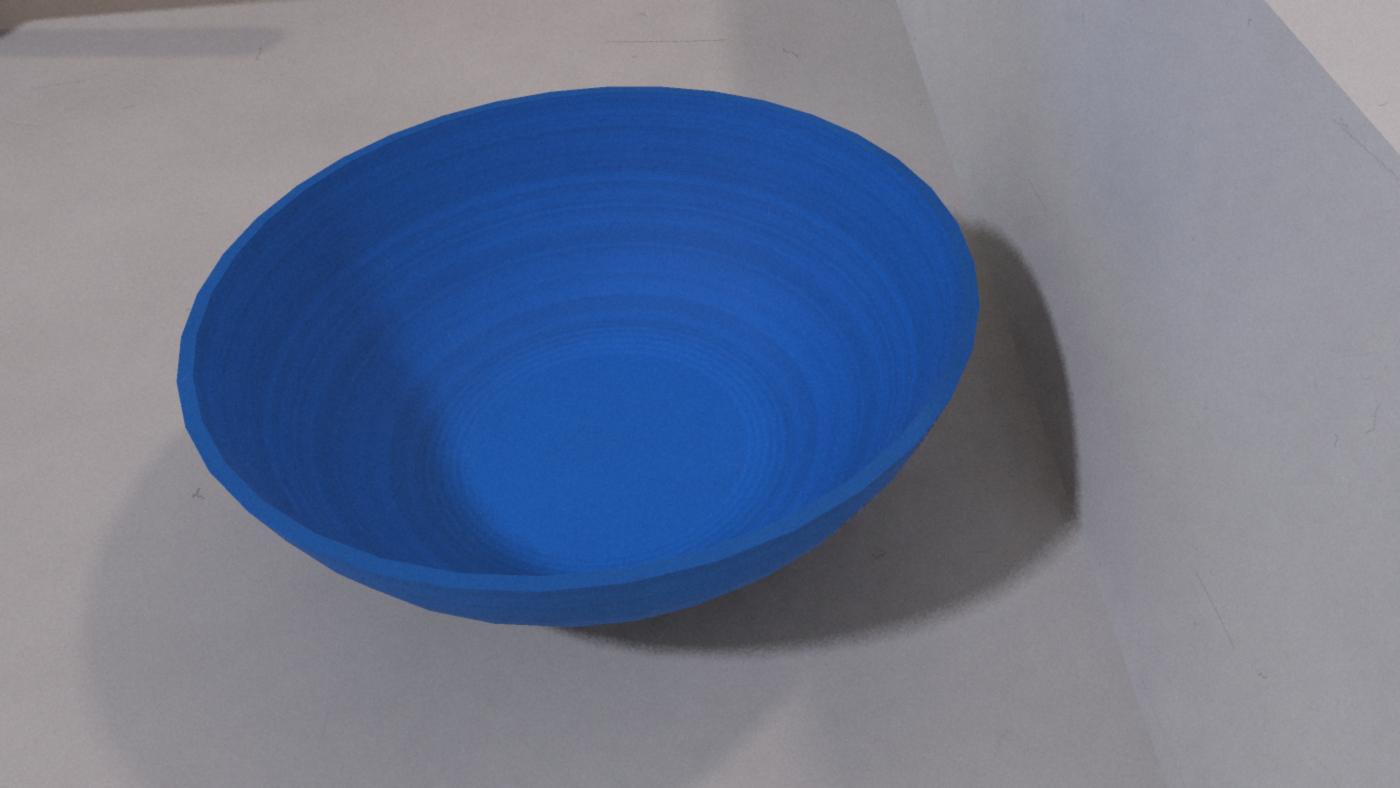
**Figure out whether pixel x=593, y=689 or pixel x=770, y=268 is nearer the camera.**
Pixel x=593, y=689.

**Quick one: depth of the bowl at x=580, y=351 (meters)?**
0.293m.

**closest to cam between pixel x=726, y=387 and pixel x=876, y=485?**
Pixel x=876, y=485.

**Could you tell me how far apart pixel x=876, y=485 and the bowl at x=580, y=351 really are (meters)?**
0.116m.

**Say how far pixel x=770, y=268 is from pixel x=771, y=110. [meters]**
0.038m.

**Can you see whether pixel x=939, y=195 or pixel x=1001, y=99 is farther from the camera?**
Pixel x=939, y=195.

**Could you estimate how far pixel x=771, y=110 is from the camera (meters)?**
0.281m.

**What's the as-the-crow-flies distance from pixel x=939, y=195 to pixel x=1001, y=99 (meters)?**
0.053m.

